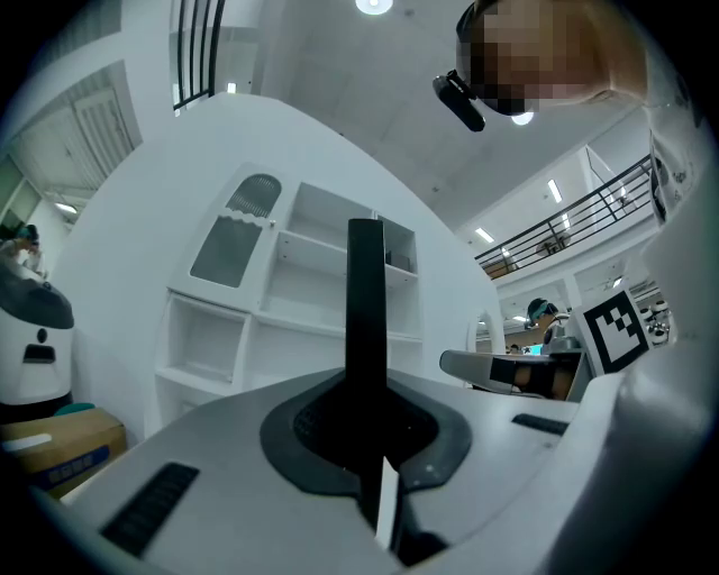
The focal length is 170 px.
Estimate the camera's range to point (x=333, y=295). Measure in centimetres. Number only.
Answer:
87.0
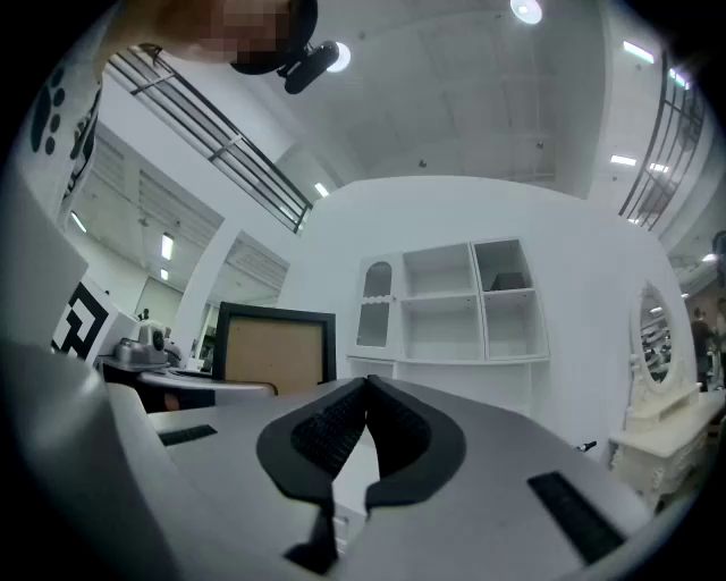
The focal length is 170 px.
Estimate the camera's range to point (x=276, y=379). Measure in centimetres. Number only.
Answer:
13.6
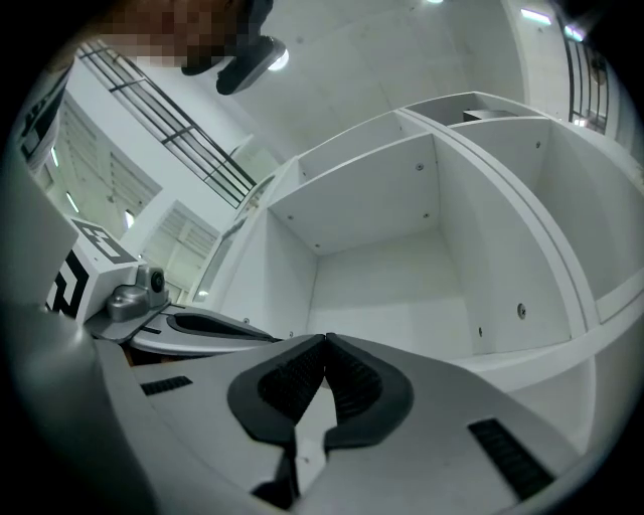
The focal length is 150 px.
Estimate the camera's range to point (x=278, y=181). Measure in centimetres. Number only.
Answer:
44.1
